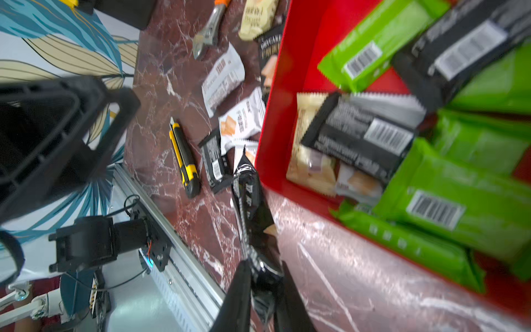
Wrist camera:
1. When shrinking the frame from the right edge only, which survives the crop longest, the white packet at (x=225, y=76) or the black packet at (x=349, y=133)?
the white packet
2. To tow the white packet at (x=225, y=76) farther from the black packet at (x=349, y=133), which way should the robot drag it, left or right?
left
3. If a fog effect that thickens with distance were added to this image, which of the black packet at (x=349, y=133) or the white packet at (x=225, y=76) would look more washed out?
the white packet
